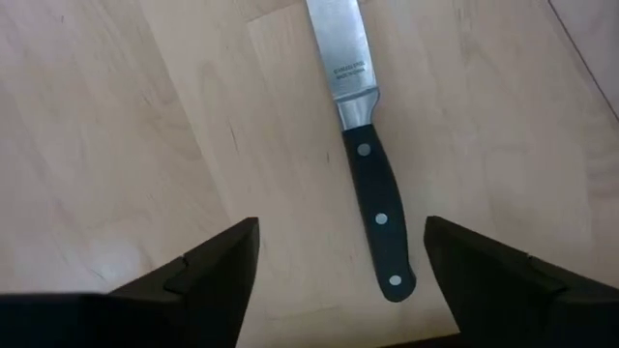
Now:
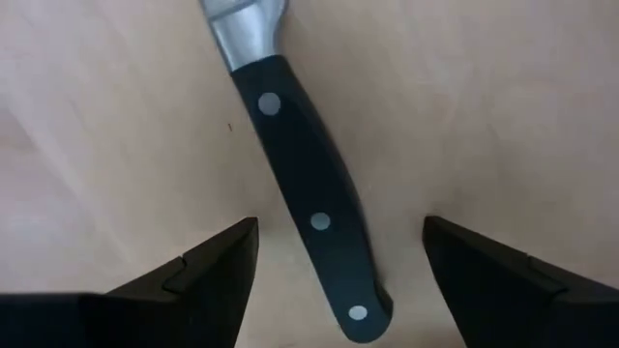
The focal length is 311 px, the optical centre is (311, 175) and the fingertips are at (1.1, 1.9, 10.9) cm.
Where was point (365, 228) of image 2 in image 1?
[402, 225]
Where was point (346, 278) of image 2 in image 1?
[390, 257]
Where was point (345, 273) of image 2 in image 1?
[390, 253]
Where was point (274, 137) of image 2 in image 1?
[359, 165]
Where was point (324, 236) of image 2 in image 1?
[378, 226]
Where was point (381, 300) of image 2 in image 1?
[410, 274]
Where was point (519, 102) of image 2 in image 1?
[503, 159]
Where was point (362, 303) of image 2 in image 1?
[399, 273]
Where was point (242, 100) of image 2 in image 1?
[344, 144]
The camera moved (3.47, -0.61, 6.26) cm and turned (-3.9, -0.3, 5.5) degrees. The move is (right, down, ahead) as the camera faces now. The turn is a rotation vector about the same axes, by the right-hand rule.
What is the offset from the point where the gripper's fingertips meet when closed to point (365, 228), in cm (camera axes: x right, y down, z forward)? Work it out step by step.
Match in image 1: (402, 225)
Lens distortion: small
Corrected for the turn = (402, 225) rotated by (3.9, 0.3, -5.5) degrees = (406, 195)
Disparity in x = 406 - 365 = 41 px
Pixels from centre = 406 - 311 = 95 px
Depth = (focal length * move right - pixels from centre * move ahead) / disparity = (311 * 3.47 - 95 * 6.26) / 41 = (1079.17 - 594.7) / 41 = 484.47 / 41 = 11.8 cm
Right of the camera = (x - centre x) * depth / focal length = (365 - 311) * 11.8 / 311 = 2.0 cm
Down from the camera = (y - centre y) * depth / focal length = (228 - 175) * 11.8 / 311 = 2.0 cm
Offset = (right, down, depth) - fingertips = (2.0, 2.0, 11.8) - (1.1, 1.9, 10.9) = (0.9, 0.1, 0.9) cm
Between the fingers? maybe
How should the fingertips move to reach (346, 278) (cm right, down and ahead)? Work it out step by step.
Match in image 1: (390, 257)
Lens distortion: small
Corrected for the turn = (390, 257) rotated by (3.9, 0.3, -5.5) degrees = (397, 227)
Disparity in x = 397 - 346 = 51 px
Pixels from centre = 397 - 311 = 86 px
Depth = (focal length * move right - pixels from centre * move ahead) / disparity = (311 * 3.47 - 86 * 6.26) / 51 = (1079.17 - 538.36) / 51 = 540.81 / 51 = 10.6 cm
Right of the camera = (x - centre x) * depth / focal length = (346 - 311) * 10.6 / 311 = 1.2 cm
Down from the camera = (y - centre y) * depth / focal length = (278 - 175) * 10.6 / 311 = 3.5 cm
Offset = (right, down, depth) - fingertips = (1.2, 3.5, 10.6) - (1.1, 1.9, 10.9) = (0.1, 1.6, -0.3) cm
Between the fingers? maybe
